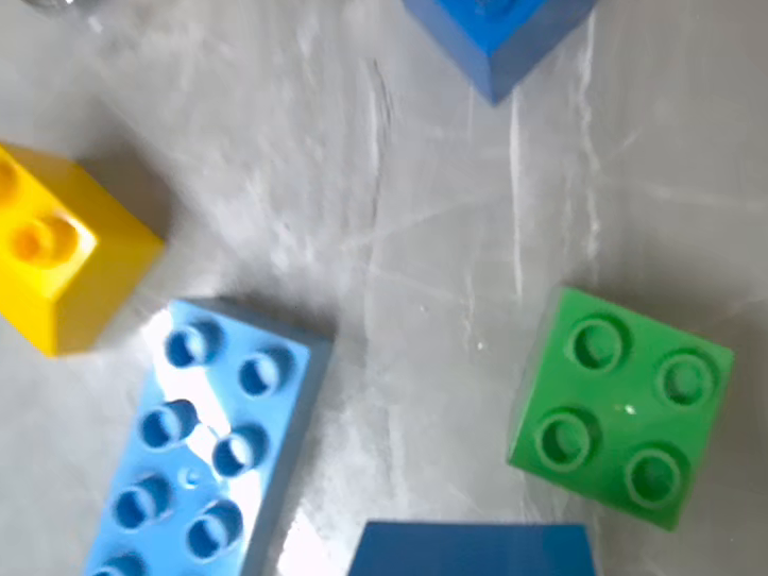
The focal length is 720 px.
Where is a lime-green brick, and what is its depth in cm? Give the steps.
Location: (627, 383)
Edges: (534, 374), (707, 443)
Apparent size = √((707 − 534)² + (443 − 374)²) = 186 px
Actual size ≈ 3.2 cm
Depth = focal length × actual size ÷ apparent size = 720 × 3.2 ÷ 186 = 12.4 cm
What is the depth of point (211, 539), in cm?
14.8
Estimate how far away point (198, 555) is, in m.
0.144
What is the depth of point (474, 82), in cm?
16.0
